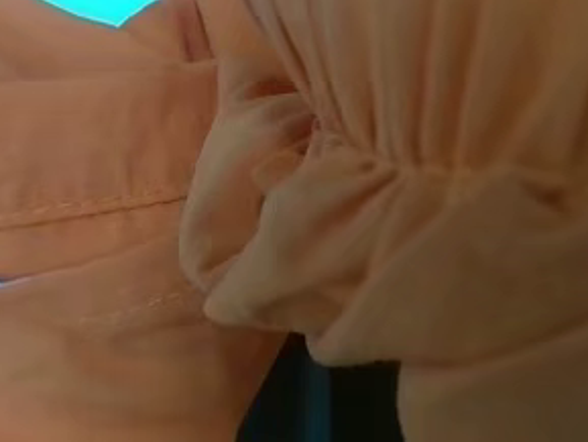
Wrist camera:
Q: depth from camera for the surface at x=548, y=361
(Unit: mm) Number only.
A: 68
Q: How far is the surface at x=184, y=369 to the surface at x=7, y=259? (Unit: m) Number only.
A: 0.027
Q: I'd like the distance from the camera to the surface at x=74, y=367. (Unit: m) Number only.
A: 0.096
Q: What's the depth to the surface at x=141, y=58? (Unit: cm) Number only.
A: 10.8
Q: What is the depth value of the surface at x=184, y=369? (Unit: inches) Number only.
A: 3.7
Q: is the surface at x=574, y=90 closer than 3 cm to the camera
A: no
